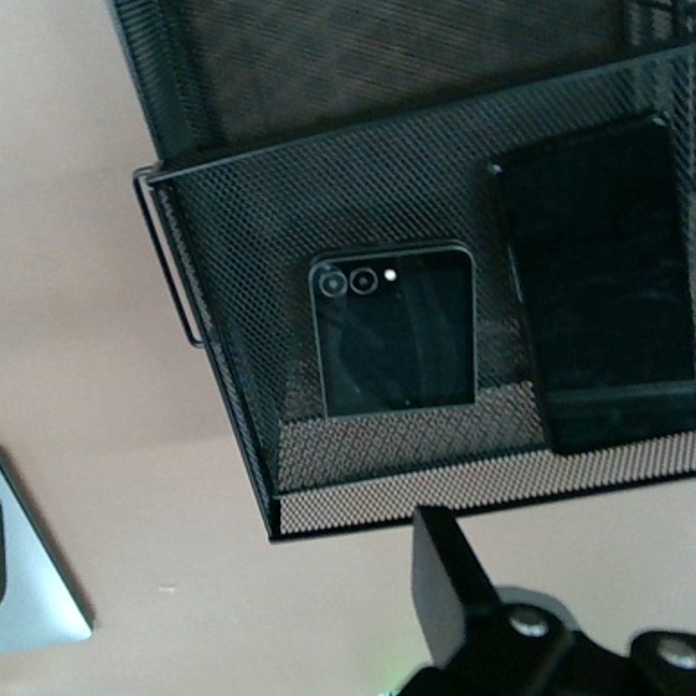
**What planar move lines the claw up with the long black slab phone at pixel 601,285, no forward motion? Reply in plain English.**
To point right at the long black slab phone at pixel 601,285, I need to shift 15.9 centimetres to the right and 3.7 centimetres up.

**How far do you have to raise or lower the gripper, in its own frame, to point straight at the small squarish black flip phone at pixel 396,330? Reply in plain English.**
Measured in the wrist cam image, the small squarish black flip phone at pixel 396,330's vertical distance from the end effector's aim line is 1.5 centimetres up.

**Would you say the small squarish black flip phone at pixel 396,330 is left or right of the gripper? Reply in plain English.**
Relative to the gripper, the small squarish black flip phone at pixel 396,330 is on the right.

**How far forward of the tool tip is the long black slab phone at pixel 601,285, along the tool axis? Reply in plain English.**
To be level with the long black slab phone at pixel 601,285, the gripper must still advance 14.0 centimetres.

